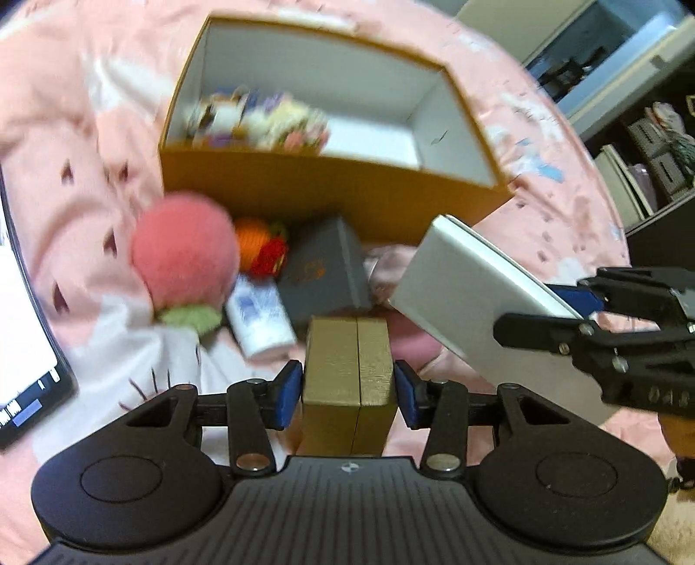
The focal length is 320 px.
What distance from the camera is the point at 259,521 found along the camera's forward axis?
44 mm

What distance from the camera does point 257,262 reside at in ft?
0.774

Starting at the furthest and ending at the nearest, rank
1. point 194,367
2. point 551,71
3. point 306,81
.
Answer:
point 551,71 → point 306,81 → point 194,367

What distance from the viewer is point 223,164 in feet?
0.603

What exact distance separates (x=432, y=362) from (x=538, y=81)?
5081 millimetres

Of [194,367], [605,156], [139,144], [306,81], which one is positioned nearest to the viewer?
[194,367]

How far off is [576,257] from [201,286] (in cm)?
40.3

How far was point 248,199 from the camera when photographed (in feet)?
0.732

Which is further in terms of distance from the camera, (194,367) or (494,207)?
(494,207)

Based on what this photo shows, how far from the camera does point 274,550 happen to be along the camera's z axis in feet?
0.124

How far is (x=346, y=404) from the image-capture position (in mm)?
121

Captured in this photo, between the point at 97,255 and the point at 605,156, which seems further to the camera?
the point at 605,156

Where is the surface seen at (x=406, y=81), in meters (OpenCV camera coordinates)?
(0.074, -0.271, 0.351)

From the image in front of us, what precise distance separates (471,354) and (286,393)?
119mm

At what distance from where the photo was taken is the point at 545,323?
0.131 meters

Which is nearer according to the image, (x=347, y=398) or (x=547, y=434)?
(x=547, y=434)

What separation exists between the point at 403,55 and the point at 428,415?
15.33 inches

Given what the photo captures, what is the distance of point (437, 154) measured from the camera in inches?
14.57

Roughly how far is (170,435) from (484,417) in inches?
3.50

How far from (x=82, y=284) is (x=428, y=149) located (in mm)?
399

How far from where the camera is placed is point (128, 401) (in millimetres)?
118

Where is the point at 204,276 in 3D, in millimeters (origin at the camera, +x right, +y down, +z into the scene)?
(-90, -9, 187)

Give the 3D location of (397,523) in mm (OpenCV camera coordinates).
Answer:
(8, 40, 44)
